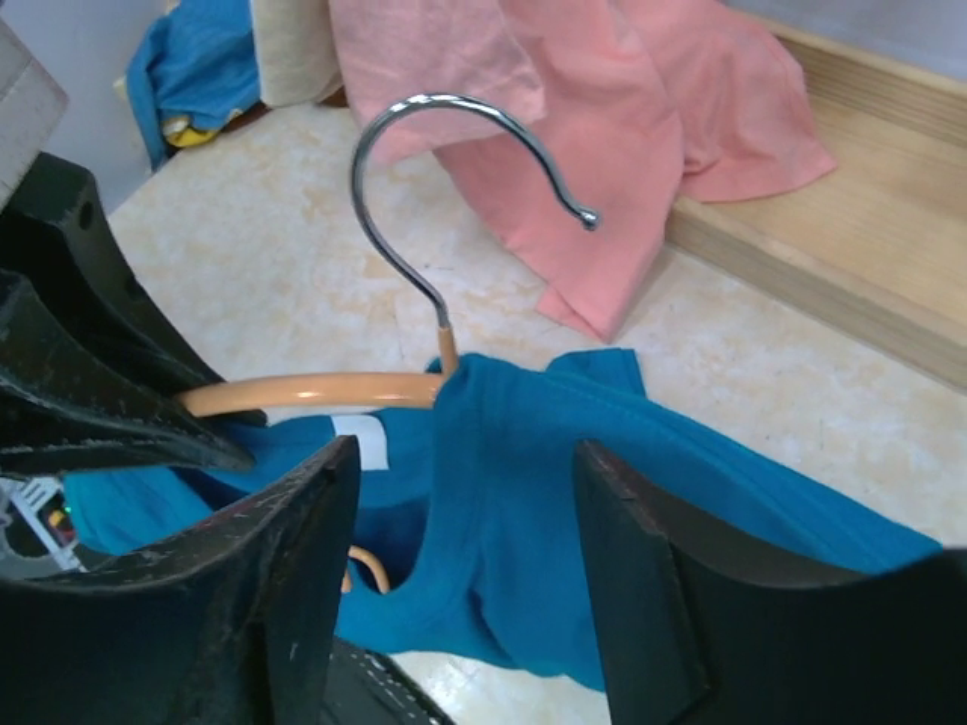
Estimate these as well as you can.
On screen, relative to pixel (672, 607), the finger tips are higher.
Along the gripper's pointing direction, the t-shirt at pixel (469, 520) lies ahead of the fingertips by 0.8 cm.
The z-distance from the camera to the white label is 24.1 cm.
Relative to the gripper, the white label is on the left.
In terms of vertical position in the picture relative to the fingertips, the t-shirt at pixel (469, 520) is further down.
